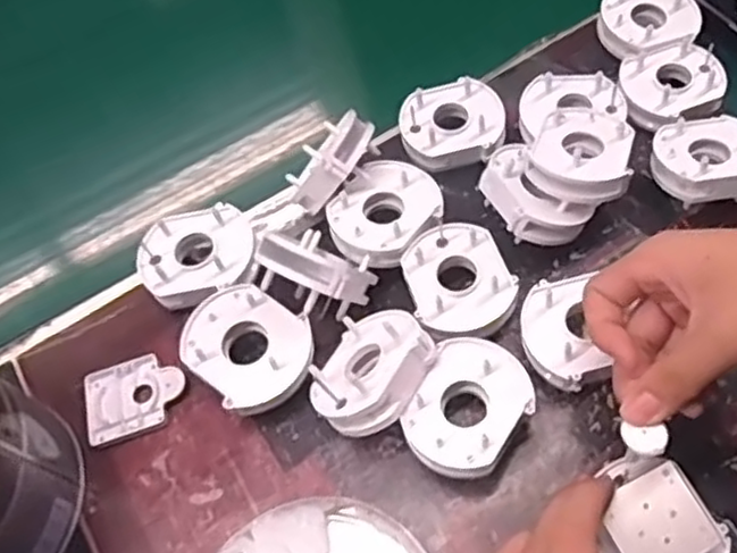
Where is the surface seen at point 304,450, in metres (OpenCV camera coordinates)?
(-0.034, 0.097, 0.439)

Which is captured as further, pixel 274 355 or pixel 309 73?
pixel 309 73

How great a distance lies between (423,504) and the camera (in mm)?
416

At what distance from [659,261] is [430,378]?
13.9 cm

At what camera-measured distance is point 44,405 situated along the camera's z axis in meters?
0.47

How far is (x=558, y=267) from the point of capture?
466 mm

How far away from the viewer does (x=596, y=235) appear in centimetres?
47.1

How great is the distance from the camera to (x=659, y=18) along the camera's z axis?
52.0cm

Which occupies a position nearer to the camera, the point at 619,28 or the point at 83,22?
the point at 619,28

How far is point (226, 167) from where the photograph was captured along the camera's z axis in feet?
1.81

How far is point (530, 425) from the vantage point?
16.95 inches

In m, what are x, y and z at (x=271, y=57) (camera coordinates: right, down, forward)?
(-0.132, -0.303, 1.039)

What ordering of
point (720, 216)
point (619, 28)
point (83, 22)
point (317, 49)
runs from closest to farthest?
point (720, 216) → point (619, 28) → point (83, 22) → point (317, 49)

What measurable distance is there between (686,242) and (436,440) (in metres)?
0.16

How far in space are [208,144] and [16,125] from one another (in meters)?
0.24

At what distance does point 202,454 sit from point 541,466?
191 millimetres

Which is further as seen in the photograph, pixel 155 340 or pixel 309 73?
pixel 309 73

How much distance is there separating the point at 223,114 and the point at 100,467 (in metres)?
0.67

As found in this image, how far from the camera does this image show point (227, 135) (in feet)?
3.47

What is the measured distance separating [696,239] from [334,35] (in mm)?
774

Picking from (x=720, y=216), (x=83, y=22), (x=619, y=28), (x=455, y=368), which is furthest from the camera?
(x=83, y=22)

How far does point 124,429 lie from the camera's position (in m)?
0.46

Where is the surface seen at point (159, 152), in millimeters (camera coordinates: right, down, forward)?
(-269, -163, 1005)
